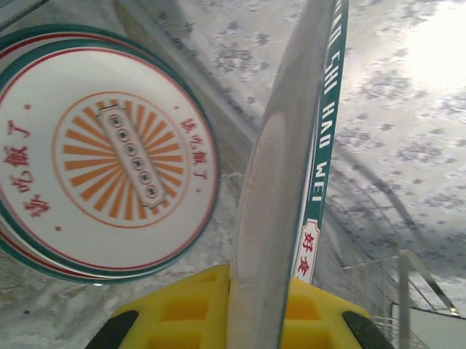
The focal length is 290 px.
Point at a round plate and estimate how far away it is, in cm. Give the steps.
Pixel: (120, 154)
Opposite edges: (109, 43), (109, 275)
Size in the image = 275 − 43 = 232 px
True size ≈ 17.8 cm
Distance from the camera = focal length × true size / size in the image = 290 × 17.8 / 232 = 22.2 cm
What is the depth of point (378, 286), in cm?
58.2
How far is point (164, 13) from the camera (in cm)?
32.3
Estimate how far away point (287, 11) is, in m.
0.282
